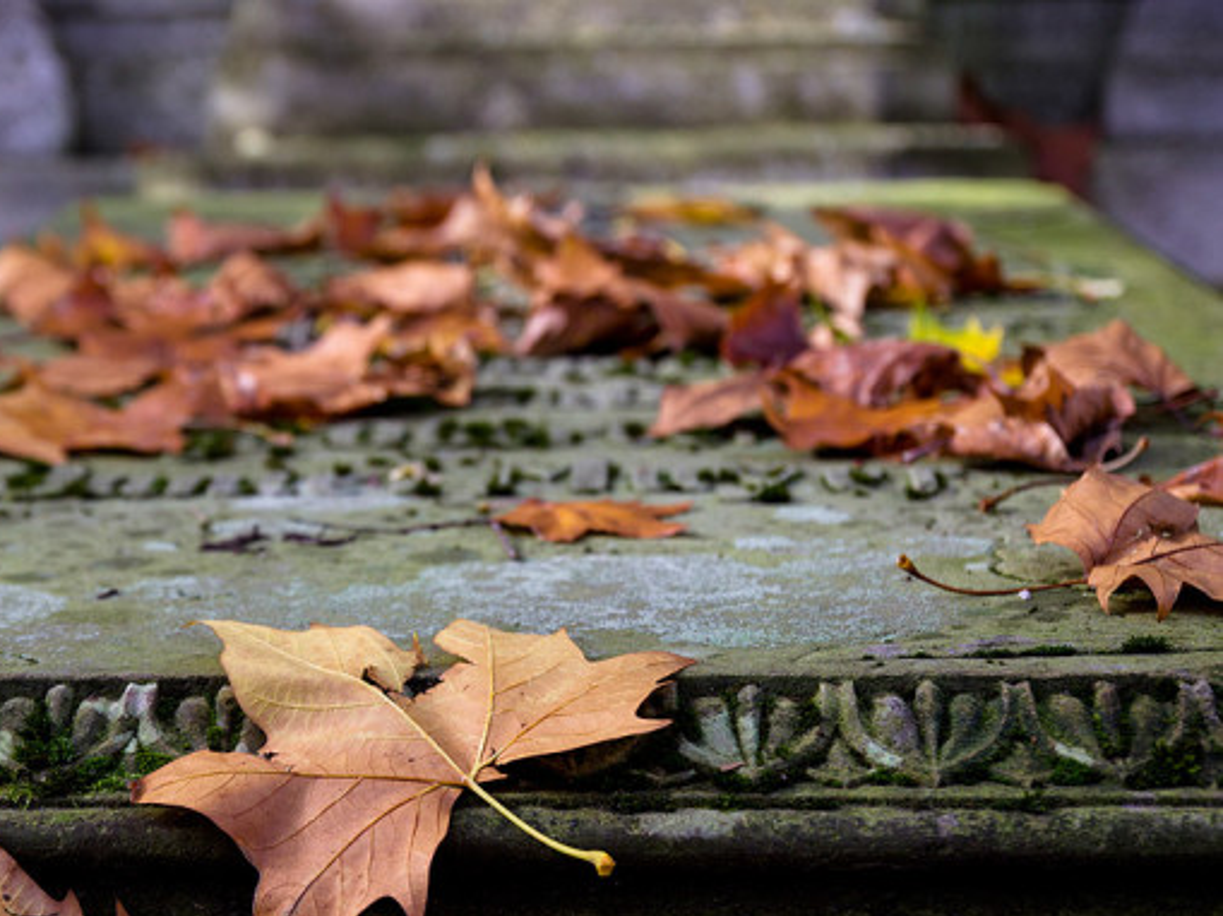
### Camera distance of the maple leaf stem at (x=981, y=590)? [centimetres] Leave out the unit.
82.1

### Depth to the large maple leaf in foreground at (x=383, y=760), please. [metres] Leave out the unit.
0.706

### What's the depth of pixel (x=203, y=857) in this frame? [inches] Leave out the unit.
27.6

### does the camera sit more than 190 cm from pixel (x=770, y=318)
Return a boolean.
false

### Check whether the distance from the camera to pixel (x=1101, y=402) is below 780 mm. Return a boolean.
false

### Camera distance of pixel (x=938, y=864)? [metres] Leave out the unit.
0.693

